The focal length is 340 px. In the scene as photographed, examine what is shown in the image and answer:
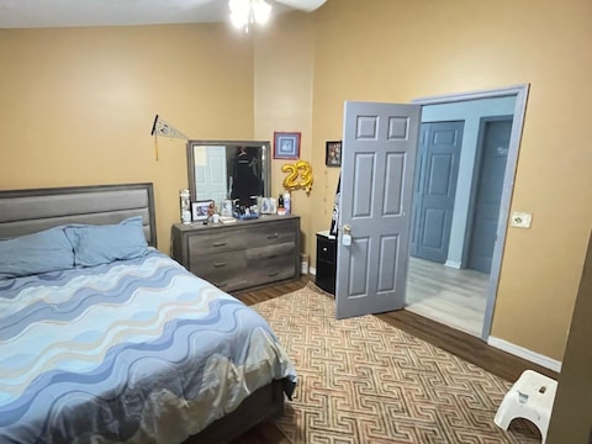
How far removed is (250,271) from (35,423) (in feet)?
8.74

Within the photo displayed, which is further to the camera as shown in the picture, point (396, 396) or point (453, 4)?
point (453, 4)

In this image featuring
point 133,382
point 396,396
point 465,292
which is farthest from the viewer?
point 465,292

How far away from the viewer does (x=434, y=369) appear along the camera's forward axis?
2560mm

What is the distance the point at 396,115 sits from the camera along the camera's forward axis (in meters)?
3.04

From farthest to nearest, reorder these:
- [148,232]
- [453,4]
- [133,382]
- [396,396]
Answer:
[148,232]
[453,4]
[396,396]
[133,382]

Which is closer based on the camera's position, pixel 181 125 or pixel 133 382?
pixel 133 382

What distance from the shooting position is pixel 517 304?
9.17 feet

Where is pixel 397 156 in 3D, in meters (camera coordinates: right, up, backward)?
(0.91, 0.60, -3.14)

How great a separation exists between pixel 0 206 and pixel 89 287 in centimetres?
122

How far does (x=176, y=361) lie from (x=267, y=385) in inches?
23.4

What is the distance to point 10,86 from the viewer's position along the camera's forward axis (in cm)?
258

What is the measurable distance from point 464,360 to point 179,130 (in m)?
3.37

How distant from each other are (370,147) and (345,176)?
0.34 metres

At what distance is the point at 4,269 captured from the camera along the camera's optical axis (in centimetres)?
231

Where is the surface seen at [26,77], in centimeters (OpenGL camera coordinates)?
(-228, 123, -264)

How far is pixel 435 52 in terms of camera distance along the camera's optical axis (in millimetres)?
2963

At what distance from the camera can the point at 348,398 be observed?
2202mm

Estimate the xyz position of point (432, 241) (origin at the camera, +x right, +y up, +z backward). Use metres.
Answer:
(1.96, -0.28, -5.10)

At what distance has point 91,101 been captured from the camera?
9.71 feet

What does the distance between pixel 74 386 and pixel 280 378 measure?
3.41ft

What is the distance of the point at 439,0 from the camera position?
114 inches

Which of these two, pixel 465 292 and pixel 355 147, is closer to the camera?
pixel 355 147
